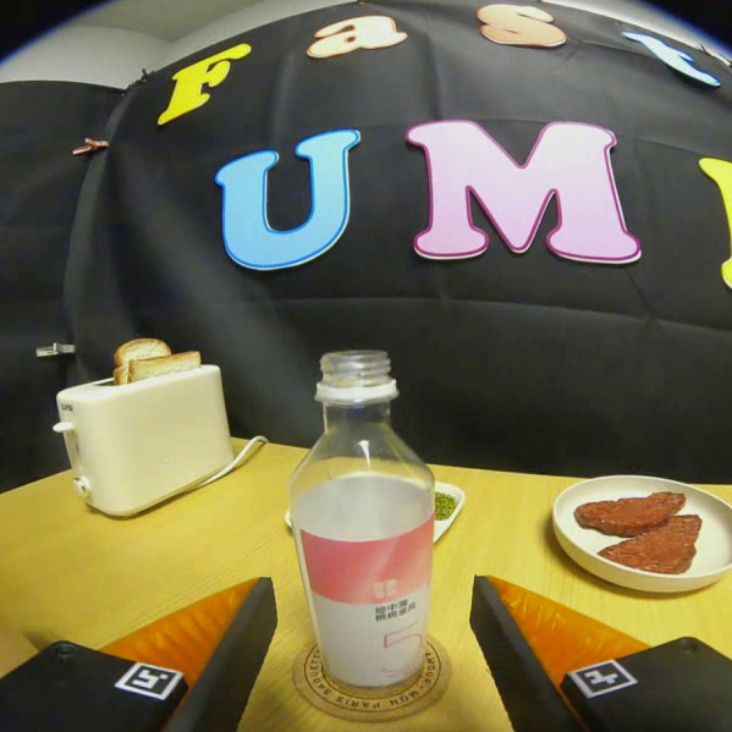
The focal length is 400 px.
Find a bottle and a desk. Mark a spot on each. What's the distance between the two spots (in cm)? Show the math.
Bottle: pixel (359, 523), depth ≈ 12.3 cm
Desk: pixel (161, 567), depth ≈ 30.6 cm
Offset across the image ≈ 22.5 cm
Depth offset = 30.6 − 12.3 = 18.3 cm
Distance = √(offset across the image² + depth offset²) = √(22.5² + 18.3²) = 29.0 cm
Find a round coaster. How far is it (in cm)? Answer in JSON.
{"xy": [374, 702], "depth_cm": 14.4}
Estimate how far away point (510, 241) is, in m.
0.477
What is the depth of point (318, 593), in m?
0.137
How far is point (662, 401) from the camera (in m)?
0.458
